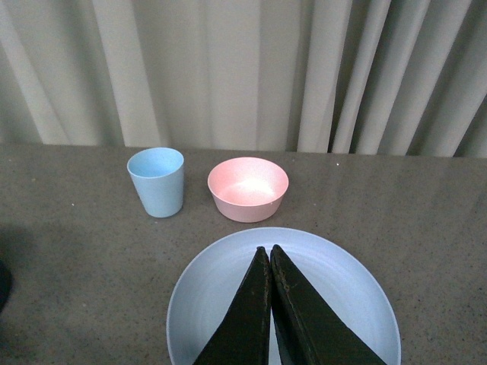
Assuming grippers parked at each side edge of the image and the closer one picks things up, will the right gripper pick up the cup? no
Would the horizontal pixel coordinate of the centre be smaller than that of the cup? no
